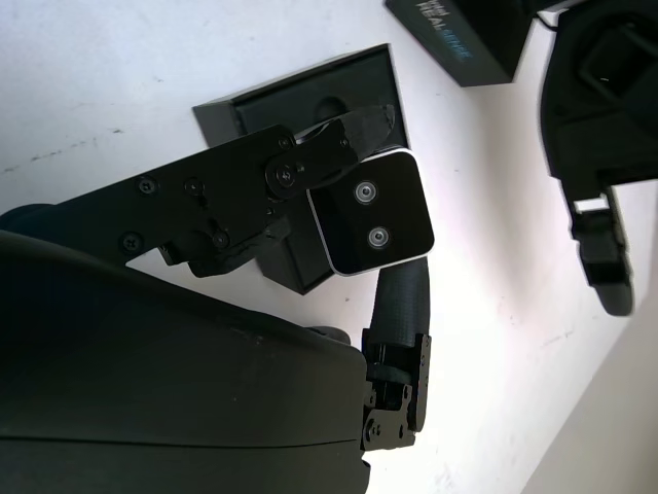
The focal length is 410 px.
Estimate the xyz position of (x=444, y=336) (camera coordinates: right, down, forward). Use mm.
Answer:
(88, 72, 333)

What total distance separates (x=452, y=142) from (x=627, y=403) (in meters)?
0.674

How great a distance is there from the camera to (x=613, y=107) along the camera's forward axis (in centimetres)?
21.0

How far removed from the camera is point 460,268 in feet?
1.063

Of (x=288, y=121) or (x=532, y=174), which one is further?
(x=532, y=174)

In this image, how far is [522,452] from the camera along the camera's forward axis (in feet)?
1.637

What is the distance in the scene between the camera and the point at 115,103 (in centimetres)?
15.1

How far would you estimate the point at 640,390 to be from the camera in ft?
2.324

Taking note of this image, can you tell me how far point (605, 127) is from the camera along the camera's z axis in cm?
21.8

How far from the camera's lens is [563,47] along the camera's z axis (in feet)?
0.692

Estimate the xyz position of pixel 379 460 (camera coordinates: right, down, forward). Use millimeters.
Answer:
(32, 161, 304)

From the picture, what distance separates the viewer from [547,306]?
0.448m

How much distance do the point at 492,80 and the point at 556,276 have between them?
10.94 inches

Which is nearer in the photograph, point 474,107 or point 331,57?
point 331,57

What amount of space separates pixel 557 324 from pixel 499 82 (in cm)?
34.2

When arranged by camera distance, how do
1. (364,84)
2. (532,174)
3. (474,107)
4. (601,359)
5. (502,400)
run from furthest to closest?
(601,359), (502,400), (532,174), (474,107), (364,84)

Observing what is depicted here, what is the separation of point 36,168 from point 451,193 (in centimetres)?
24.4

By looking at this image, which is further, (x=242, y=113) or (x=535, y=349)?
(x=535, y=349)

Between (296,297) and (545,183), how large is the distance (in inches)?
11.18

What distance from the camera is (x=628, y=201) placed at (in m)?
0.533

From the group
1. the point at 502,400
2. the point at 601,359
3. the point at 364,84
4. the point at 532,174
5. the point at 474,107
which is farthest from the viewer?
the point at 601,359

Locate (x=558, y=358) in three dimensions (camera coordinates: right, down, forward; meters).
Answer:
(0.282, 0.141, 0.511)

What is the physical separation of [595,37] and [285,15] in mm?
155
